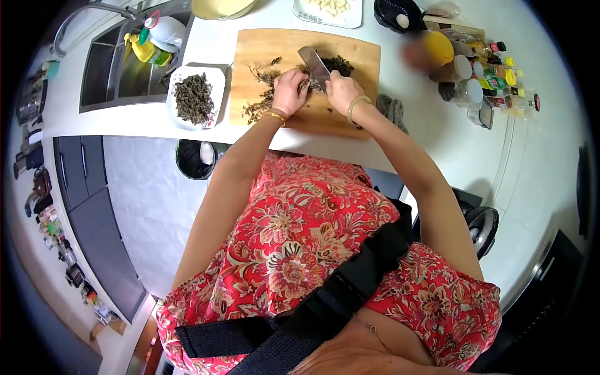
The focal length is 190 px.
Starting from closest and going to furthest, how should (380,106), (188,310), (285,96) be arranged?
1. (188,310)
2. (285,96)
3. (380,106)

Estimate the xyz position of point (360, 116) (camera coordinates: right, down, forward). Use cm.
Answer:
(11.3, -13.2, 31.9)

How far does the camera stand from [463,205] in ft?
2.228

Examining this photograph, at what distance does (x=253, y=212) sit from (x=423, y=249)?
0.619ft

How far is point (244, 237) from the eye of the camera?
6.73 inches

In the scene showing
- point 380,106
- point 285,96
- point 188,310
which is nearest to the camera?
point 188,310

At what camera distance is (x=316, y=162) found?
41.7 centimetres

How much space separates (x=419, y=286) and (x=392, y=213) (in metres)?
0.090

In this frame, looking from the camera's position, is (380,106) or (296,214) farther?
(380,106)

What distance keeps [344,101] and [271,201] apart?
9.76 inches

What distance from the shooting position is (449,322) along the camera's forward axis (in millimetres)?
94

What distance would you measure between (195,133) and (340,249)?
51.7 centimetres

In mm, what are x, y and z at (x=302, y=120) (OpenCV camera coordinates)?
(12, -183, 493)

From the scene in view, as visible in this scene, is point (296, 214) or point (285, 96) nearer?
point (296, 214)

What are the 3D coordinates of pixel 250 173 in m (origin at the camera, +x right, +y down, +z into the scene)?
(-0.080, -0.026, 0.317)

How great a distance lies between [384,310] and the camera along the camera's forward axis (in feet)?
0.390

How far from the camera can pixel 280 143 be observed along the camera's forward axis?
0.525m

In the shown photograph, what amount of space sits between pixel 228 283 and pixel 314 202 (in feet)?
0.376

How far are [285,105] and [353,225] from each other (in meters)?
0.337

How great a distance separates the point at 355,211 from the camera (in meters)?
0.187

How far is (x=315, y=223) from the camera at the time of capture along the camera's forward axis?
0.184 metres

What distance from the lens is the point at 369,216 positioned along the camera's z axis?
0.180 m
